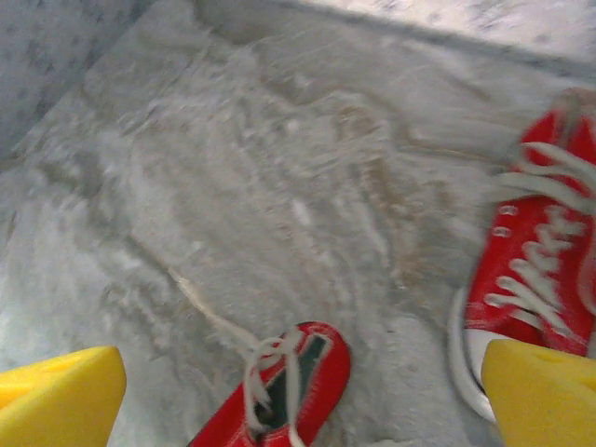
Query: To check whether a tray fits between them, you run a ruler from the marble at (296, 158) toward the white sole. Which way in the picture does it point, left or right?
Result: right
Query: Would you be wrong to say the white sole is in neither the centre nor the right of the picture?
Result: yes
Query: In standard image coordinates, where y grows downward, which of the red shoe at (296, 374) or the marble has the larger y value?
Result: the red shoe
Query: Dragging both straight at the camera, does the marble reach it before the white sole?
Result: no
